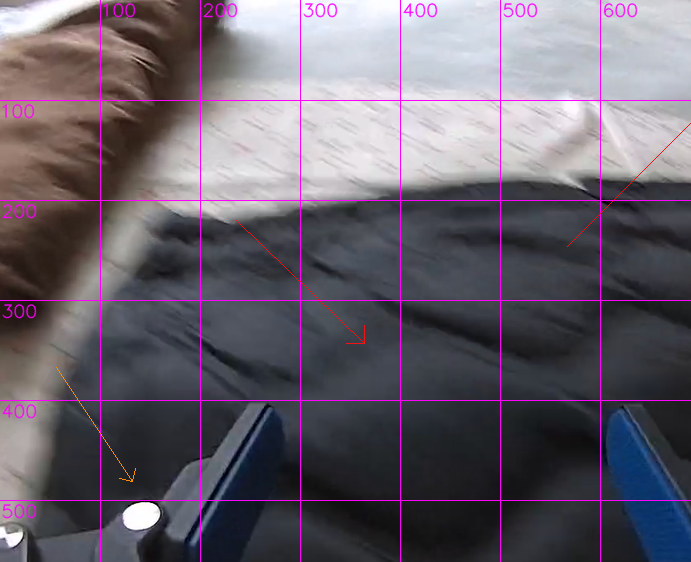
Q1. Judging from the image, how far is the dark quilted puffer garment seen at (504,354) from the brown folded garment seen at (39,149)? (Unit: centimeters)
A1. Around 33.5 centimetres.

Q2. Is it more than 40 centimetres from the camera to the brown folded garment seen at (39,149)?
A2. No.

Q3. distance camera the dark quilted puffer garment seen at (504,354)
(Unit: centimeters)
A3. Around 16.3 centimetres.

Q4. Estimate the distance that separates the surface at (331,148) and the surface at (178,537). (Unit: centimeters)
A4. Around 35.0 centimetres.

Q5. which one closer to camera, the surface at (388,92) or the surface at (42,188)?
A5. The surface at (42,188).

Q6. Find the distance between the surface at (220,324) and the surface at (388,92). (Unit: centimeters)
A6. Around 34.7 centimetres.

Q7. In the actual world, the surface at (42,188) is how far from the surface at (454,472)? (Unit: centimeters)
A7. Around 29.3 centimetres.

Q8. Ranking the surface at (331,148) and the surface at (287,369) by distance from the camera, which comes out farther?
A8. The surface at (331,148).

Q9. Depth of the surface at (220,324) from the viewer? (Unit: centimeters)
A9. Around 18.6 centimetres.

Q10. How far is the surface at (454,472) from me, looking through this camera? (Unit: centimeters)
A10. Around 13.4 centimetres.

